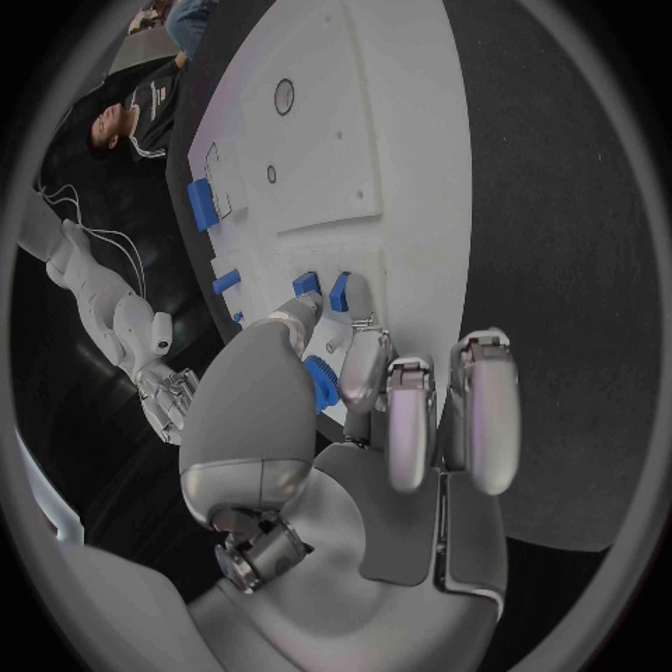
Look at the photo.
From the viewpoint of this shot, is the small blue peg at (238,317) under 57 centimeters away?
yes
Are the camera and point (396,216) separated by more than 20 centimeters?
no
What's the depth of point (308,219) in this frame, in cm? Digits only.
12.8
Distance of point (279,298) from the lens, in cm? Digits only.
21.1
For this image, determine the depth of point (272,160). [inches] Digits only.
4.8
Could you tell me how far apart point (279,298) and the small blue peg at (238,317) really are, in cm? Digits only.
12.2
